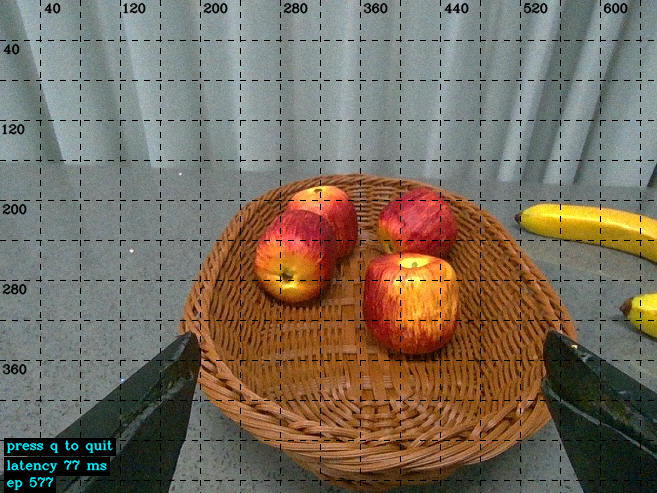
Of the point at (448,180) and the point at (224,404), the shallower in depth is the point at (224,404).
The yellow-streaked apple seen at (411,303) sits 26.1 cm from the camera.
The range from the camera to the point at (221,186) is 60.6 cm.
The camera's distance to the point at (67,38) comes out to 59.2 cm.
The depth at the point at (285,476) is 22.5 cm.
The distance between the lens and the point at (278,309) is 33.8 cm.
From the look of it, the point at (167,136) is 65.9 cm from the camera.
